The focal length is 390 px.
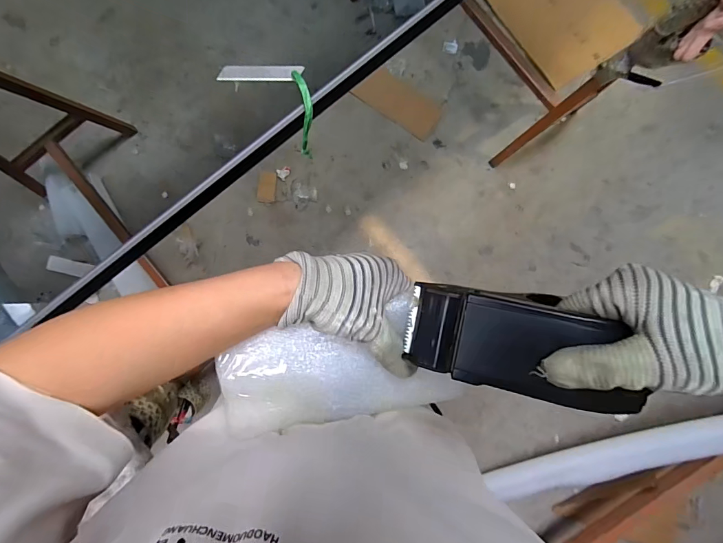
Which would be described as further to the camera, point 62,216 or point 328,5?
point 328,5

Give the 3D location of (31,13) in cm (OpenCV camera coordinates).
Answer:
(-120.8, -94.5, 134.4)

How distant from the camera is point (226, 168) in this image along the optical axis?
44.5 centimetres

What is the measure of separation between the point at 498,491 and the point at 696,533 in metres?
0.625

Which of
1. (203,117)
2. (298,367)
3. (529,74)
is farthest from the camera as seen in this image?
(203,117)

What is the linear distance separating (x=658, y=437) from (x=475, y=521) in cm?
124.7

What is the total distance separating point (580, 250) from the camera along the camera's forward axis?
1463 millimetres

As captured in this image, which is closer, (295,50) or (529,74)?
(529,74)

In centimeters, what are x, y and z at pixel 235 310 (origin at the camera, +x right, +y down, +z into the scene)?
(-8.3, 2.5, 25.3)

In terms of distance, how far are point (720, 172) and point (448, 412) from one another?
1217mm

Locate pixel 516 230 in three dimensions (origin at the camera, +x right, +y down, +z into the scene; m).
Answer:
(0.545, -0.145, 1.404)

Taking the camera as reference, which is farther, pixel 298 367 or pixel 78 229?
pixel 78 229

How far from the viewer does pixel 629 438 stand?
121.7cm

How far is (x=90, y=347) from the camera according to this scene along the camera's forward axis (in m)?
0.233

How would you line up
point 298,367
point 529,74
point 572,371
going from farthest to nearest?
point 529,74, point 298,367, point 572,371

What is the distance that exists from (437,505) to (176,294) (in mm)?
210

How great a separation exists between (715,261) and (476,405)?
0.960 metres

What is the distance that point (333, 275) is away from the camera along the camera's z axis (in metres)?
0.271

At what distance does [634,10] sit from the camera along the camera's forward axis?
1.478 meters

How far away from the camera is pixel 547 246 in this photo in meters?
1.405

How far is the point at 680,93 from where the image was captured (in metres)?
1.338

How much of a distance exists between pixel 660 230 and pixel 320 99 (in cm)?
132.6

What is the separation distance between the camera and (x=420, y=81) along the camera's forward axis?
1.385 meters
